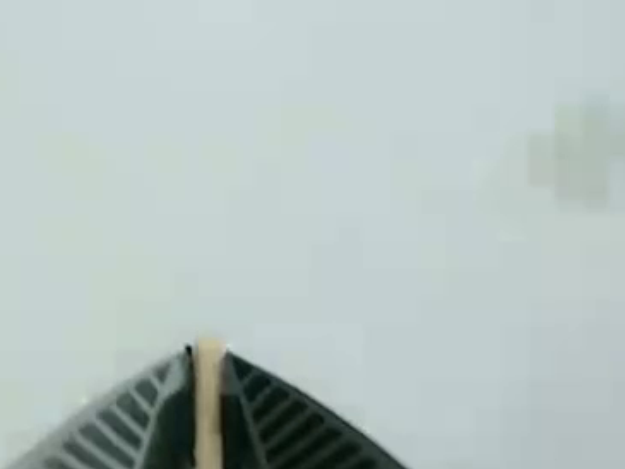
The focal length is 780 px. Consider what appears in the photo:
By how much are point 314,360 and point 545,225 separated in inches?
5.93

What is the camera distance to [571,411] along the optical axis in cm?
48.2

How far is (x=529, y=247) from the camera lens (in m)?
0.440

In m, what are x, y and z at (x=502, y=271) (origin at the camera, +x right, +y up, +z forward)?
(0.107, -0.021, 0.447)

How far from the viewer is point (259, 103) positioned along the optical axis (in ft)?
1.263

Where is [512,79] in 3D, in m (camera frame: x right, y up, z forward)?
(0.102, 0.079, 0.405)

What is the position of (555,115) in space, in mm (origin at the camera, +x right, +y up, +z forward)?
(126, 62, 414)

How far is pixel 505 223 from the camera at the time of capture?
1.422 ft

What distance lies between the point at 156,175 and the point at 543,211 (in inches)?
8.24

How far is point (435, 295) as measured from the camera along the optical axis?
0.450 meters

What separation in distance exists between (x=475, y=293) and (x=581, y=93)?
123mm

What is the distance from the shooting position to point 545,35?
15.90 inches

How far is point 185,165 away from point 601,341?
26.4 cm

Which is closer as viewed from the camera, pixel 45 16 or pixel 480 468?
pixel 45 16

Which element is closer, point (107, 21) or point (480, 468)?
point (107, 21)

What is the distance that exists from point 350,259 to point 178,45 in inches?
5.88

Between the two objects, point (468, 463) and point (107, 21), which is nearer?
point (107, 21)

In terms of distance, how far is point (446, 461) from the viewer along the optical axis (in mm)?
486

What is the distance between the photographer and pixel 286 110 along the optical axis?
1.275ft

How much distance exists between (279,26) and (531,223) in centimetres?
17.6

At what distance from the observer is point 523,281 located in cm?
45.0
